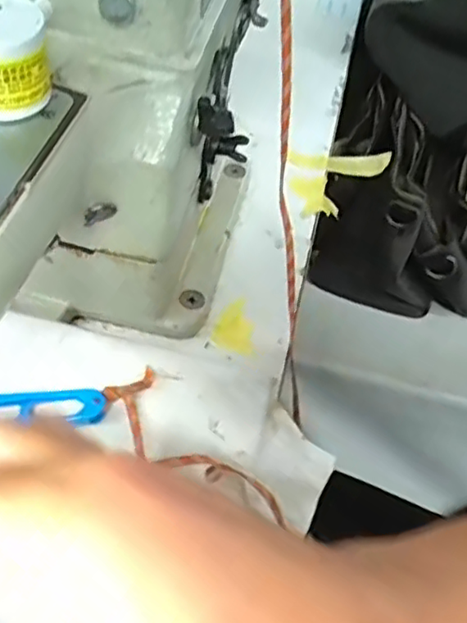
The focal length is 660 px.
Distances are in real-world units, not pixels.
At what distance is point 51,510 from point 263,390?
242mm

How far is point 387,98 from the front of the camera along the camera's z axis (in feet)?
1.815

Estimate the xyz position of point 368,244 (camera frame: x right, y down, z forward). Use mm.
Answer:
(121, -60, 604)

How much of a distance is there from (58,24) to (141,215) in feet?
0.289

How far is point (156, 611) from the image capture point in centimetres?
11.5

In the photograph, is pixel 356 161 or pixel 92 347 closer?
pixel 92 347

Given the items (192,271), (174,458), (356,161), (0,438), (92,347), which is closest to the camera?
(0,438)

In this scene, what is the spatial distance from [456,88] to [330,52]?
0.361ft

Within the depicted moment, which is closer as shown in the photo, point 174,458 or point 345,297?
point 174,458

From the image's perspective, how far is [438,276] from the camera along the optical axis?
2.004 ft

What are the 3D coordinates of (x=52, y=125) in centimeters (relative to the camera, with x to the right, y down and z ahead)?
(-6.9, -7.1, 25.3)

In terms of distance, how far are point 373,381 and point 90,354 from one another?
37.1cm

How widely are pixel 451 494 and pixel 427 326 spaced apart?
0.208m

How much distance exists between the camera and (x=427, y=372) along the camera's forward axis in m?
0.644

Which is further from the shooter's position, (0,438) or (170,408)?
(170,408)

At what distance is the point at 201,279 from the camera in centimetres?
41.1

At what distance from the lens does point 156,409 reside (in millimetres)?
334

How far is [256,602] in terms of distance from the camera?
123 millimetres

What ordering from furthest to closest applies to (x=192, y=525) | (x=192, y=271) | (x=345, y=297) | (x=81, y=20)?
(x=345, y=297), (x=192, y=271), (x=81, y=20), (x=192, y=525)

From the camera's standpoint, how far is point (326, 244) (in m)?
0.650

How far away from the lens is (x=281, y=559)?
0.136 m

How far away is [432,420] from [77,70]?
0.511m

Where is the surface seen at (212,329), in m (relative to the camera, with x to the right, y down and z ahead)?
(-0.013, 0.011, 0.398)
